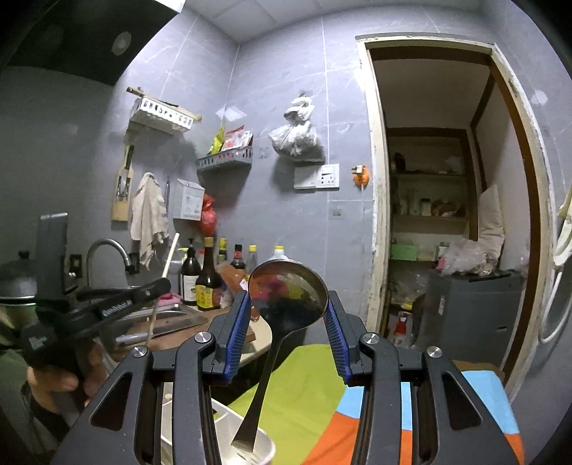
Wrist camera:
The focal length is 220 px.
What's farther from the viewpoint: the spot at (353, 339) or the spot at (204, 316)?
Answer: the spot at (204, 316)
What's farther from the viewpoint: the spot at (272, 278) or the spot at (329, 70)?
Answer: the spot at (329, 70)
What's farther from the viewpoint: the spot at (343, 172) or the spot at (238, 169)?
Answer: the spot at (238, 169)
depth of the spot at (208, 317)
[inches]
Answer: 24.2 inches
Give an estimate of the distance between the spot at (329, 70) and the spot at (272, 278). [inches]
Answer: 39.2 inches
